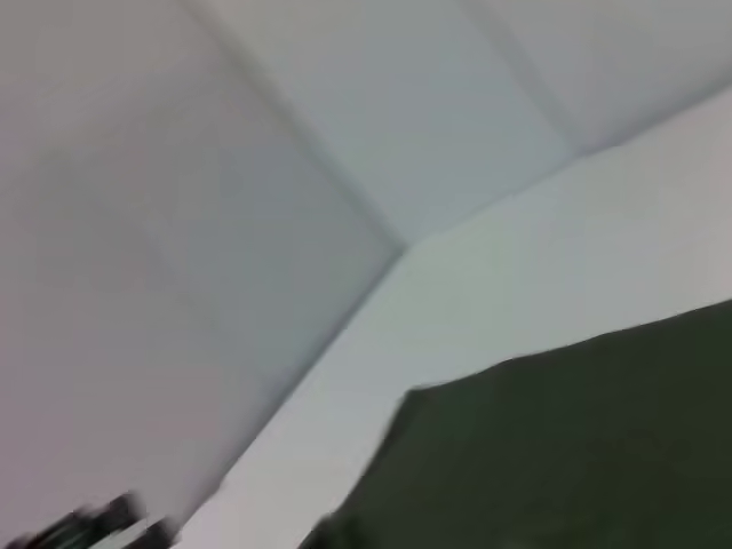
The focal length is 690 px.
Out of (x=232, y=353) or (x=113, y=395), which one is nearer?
(x=113, y=395)

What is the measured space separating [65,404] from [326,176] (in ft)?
1.89

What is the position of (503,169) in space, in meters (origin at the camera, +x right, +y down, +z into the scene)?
(0.198, -0.162, 1.049)

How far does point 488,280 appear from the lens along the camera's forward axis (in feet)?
2.78

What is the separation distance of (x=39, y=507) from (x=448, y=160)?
726mm

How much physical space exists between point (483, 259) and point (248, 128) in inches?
18.23

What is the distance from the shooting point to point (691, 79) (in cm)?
84.3

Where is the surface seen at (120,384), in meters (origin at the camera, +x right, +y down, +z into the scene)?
(-0.316, 0.136, 0.875)

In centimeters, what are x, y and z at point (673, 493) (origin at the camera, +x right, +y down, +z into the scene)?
(16.3, 11.8, 38.0)

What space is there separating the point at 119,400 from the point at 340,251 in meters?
0.45

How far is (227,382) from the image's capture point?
0.97 metres

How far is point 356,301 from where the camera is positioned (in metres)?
1.18

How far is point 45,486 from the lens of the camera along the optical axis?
0.78 metres

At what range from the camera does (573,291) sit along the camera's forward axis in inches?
26.38

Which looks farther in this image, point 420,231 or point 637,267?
point 420,231

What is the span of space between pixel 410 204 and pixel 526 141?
249 mm

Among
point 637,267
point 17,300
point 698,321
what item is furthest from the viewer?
point 17,300

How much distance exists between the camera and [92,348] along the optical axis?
2.845 feet

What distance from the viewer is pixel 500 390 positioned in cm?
60.5

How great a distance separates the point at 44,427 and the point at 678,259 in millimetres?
695

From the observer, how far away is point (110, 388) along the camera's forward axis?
2.839 ft

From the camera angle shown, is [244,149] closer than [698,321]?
No

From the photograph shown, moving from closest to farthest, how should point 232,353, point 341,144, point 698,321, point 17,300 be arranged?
point 698,321 < point 17,300 < point 232,353 < point 341,144
